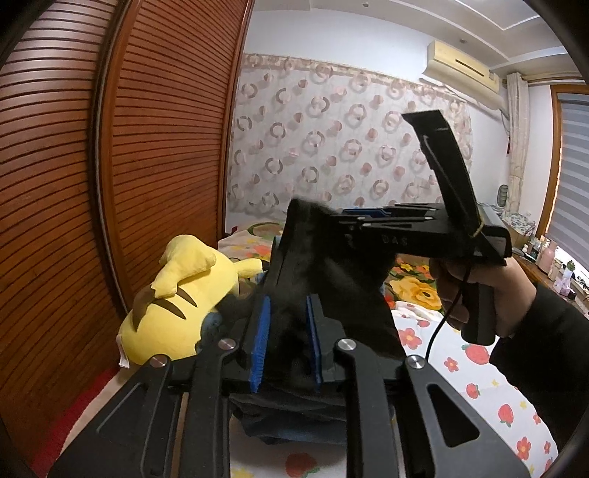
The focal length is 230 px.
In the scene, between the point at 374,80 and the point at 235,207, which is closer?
the point at 374,80

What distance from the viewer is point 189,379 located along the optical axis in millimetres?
61

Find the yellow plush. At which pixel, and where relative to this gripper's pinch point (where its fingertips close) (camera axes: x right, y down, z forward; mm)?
[177, 298], offset (-229, 70, 291)

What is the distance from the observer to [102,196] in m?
0.38

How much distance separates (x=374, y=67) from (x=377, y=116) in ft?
1.55

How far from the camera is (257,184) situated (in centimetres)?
197.0

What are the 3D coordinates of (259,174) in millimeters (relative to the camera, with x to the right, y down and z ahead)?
(-261, -644, 1930)

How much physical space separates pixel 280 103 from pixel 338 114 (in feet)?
1.61

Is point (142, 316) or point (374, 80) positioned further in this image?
point (374, 80)

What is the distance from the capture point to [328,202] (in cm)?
192.8

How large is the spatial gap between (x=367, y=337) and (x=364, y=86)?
6.621ft

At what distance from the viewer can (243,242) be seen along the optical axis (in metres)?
1.02

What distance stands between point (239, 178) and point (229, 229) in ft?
1.69

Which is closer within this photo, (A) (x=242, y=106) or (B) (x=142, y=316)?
(B) (x=142, y=316)

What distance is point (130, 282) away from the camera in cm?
53.1

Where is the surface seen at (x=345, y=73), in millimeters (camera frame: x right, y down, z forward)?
(468, -1453, 1449)

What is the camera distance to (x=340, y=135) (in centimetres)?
168.4

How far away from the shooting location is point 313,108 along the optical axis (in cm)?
162.7

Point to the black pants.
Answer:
(324, 279)
